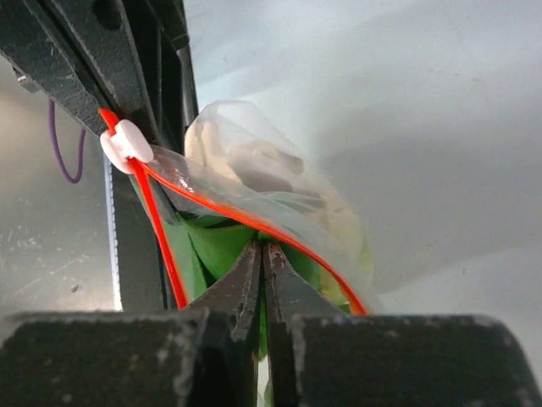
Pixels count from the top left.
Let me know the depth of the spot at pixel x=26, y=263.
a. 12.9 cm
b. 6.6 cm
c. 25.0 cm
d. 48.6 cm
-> d
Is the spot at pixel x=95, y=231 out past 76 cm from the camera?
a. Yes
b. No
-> b
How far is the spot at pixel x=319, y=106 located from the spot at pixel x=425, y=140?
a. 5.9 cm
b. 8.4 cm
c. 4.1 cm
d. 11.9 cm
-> d
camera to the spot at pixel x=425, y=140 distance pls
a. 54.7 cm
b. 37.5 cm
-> b
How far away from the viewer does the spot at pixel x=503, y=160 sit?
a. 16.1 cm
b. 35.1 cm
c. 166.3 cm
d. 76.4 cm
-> b
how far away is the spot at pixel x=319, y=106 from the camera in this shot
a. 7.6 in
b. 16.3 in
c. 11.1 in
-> b
